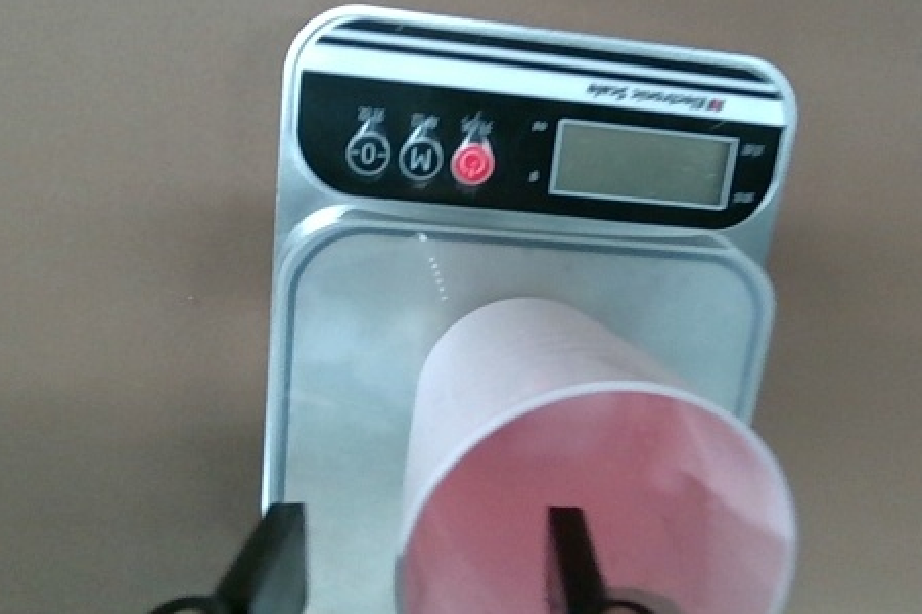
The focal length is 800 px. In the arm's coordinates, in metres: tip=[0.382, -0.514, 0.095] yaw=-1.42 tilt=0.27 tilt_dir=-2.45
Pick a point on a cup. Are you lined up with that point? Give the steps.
Cup: pixel (632, 467)
Spot straight below the gripper: (424, 550)
Error right in the image ≈ 0.062 m
Error up in the image ≈ -0.019 m (as if seen from straight overhead; perspective puts the point's pixel above the landing spot)
Image right, in the arm's axes = (cos(yaw), sin(yaw)) = (cos(-1.42), sin(-1.42)) = (0.150, -0.989)
Image up, in the arm's axes = (-sin(yaw), cos(yaw)) = (0.989, 0.150)
Move = error right × image right + error up × image up = 0.062 × (0.150, -0.989) + (-0.019) × (0.989, 0.150) = (-0.009, -0.064) m
Goal = tip + move = (0.382, -0.514) + (-0.009, -0.064) = (0.373, -0.578) m
Length of the move = √((-0.009)² + (-0.064)²) = 0.065 m
Lined up (within 0.02 m)? 0.065 ≥ 0.02, so no
